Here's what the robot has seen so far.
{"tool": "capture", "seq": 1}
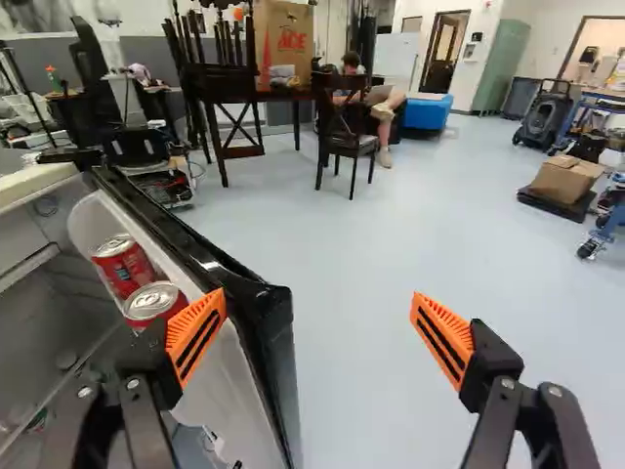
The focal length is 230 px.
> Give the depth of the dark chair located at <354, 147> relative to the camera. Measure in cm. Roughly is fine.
185
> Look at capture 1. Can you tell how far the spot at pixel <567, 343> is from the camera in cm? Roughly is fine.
104
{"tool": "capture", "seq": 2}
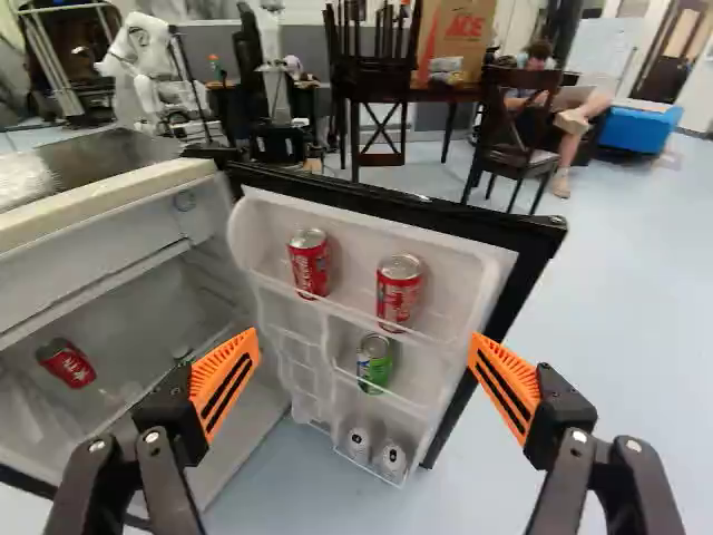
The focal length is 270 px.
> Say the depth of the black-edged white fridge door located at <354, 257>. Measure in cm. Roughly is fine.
39
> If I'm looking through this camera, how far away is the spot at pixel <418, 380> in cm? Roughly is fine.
47
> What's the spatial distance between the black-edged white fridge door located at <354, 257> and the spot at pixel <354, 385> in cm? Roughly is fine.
31
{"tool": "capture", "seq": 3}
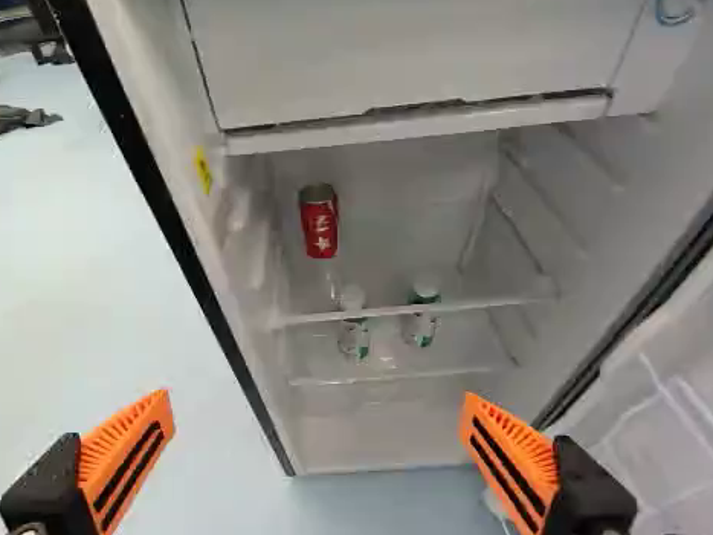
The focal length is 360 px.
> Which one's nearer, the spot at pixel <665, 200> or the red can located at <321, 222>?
spot at pixel <665, 200>
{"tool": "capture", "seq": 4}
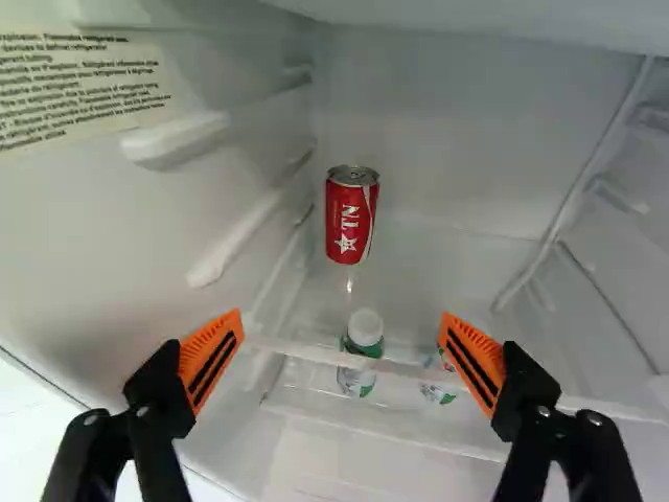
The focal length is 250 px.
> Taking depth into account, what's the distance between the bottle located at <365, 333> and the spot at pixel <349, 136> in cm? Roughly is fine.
27
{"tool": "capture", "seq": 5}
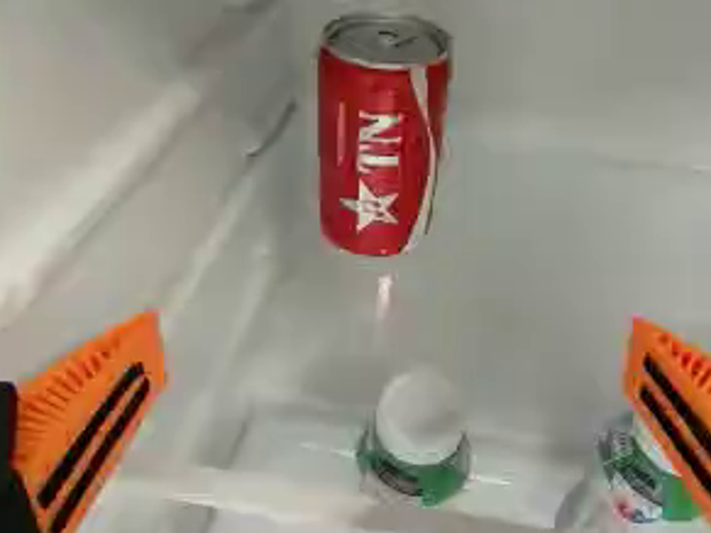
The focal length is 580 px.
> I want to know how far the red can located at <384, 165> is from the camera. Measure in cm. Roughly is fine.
25
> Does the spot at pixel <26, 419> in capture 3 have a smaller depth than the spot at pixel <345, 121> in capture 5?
no
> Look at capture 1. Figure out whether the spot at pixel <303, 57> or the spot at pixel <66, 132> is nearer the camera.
spot at pixel <66, 132>
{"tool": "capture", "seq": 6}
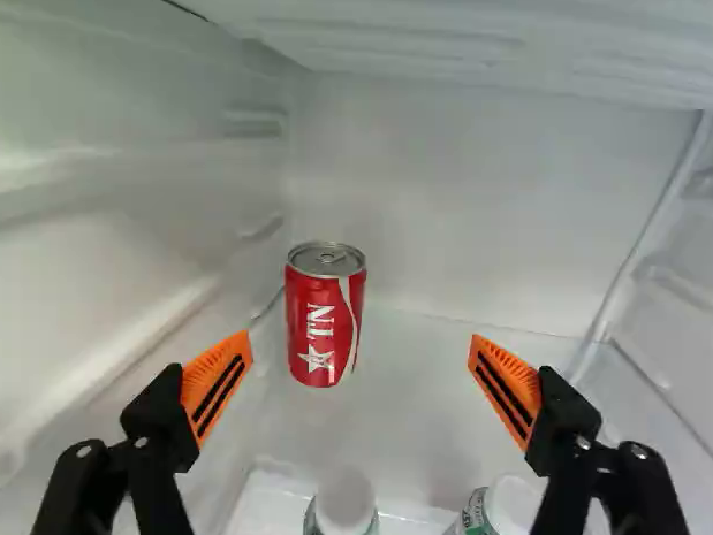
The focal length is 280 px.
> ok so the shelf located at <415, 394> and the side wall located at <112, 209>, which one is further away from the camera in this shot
shelf
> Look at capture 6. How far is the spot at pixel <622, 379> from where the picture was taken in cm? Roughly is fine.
27
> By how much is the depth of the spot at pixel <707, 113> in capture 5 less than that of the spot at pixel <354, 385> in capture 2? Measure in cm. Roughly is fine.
23
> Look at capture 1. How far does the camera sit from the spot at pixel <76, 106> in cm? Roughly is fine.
190
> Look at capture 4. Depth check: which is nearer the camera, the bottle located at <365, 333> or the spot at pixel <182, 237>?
spot at pixel <182, 237>
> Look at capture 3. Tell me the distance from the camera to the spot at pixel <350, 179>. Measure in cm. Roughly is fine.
67
